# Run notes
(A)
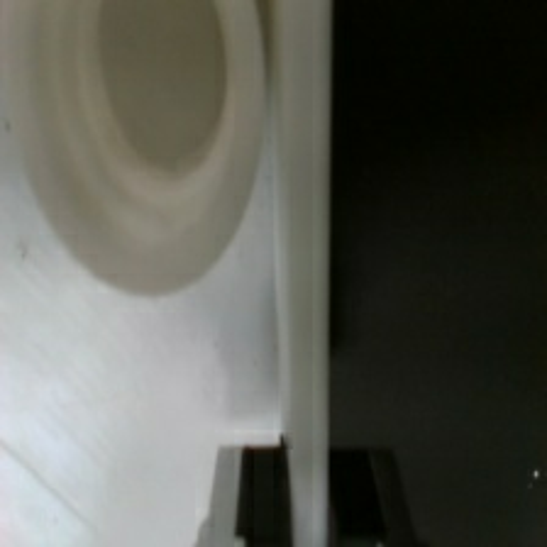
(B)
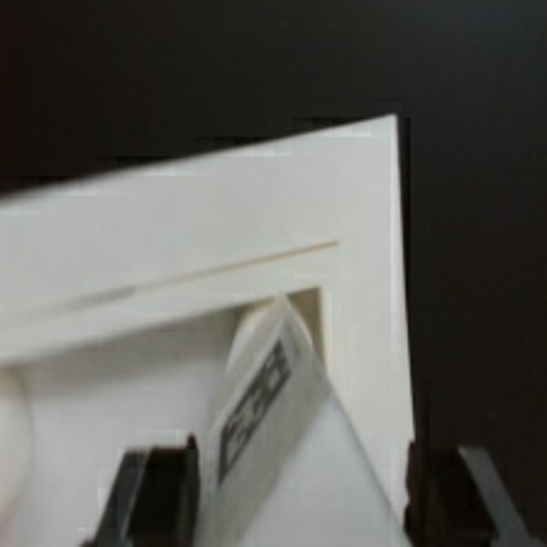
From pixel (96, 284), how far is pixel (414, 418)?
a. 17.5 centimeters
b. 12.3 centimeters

b

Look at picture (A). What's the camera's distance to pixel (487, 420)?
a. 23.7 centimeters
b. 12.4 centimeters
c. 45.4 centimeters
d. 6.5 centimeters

b

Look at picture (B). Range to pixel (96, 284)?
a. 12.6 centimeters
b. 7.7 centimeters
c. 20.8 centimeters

a

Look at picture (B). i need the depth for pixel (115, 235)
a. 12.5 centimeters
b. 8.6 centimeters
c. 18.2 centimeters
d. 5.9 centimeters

a

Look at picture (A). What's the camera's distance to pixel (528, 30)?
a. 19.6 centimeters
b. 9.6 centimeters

b

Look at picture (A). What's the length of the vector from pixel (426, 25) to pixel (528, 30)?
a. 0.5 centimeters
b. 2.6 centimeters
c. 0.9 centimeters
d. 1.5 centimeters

b

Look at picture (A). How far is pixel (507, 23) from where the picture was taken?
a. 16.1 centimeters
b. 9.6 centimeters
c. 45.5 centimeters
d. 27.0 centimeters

b

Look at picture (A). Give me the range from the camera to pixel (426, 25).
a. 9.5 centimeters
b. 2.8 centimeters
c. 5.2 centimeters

a

